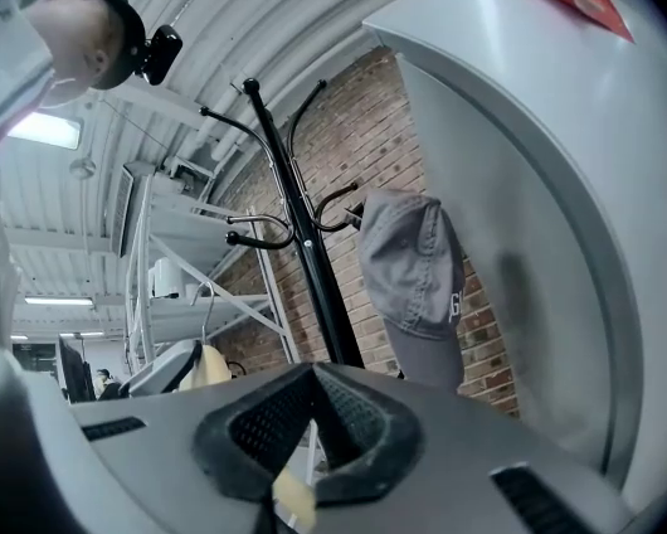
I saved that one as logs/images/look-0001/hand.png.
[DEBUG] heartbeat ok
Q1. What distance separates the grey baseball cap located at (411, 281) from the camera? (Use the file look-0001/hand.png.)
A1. 0.204 meters

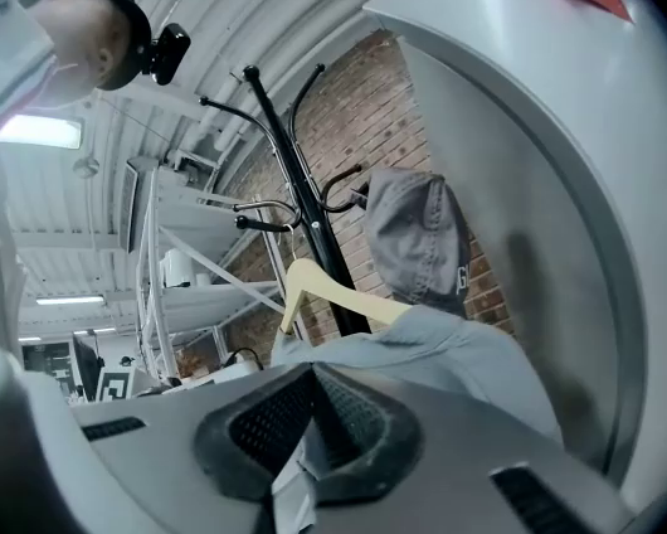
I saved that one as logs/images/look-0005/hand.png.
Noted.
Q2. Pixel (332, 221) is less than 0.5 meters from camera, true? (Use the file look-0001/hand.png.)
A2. no

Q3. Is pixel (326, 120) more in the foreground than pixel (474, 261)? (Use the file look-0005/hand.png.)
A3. no

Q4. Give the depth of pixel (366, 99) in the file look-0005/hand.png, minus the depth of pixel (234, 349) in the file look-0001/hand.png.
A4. -0.461 meters

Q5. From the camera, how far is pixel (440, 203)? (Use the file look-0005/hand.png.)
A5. 0.203 meters

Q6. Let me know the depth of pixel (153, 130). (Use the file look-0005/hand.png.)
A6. 0.956 meters

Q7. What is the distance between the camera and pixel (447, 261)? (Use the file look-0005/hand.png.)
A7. 0.203 meters

